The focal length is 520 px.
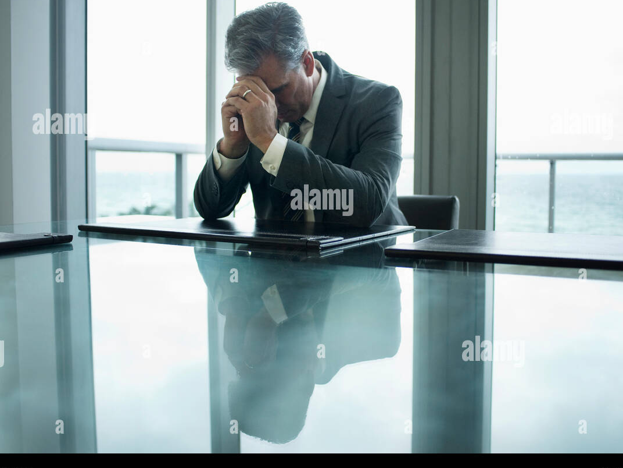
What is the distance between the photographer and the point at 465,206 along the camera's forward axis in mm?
2816

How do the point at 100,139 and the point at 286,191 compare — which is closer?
the point at 286,191

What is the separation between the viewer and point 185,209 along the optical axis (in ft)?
11.9

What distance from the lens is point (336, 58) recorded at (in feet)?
11.0

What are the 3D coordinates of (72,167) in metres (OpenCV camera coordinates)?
(-1.20, -0.33, 2.64)

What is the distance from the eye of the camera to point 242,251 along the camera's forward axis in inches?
33.9

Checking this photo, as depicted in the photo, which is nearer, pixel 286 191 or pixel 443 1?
pixel 286 191

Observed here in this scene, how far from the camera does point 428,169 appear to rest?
2.89 metres

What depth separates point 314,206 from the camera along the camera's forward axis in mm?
1333

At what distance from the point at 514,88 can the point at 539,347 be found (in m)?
2.75

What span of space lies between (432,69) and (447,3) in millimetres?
349

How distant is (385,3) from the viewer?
310cm

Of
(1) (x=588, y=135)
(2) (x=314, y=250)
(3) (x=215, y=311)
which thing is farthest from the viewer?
(1) (x=588, y=135)

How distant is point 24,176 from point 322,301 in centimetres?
236

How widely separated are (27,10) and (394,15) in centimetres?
191

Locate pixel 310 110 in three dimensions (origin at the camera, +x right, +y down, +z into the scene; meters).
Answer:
(0.00, -0.41, 1.73)

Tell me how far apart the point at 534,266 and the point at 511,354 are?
388 mm

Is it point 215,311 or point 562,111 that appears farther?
point 562,111

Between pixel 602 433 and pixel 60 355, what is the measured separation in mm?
329

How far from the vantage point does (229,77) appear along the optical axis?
3.62 meters

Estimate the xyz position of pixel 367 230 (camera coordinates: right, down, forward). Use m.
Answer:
(0.12, -0.01, 1.15)

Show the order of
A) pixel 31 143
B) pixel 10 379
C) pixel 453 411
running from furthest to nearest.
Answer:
pixel 31 143 → pixel 10 379 → pixel 453 411

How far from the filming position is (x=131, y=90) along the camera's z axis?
121 inches
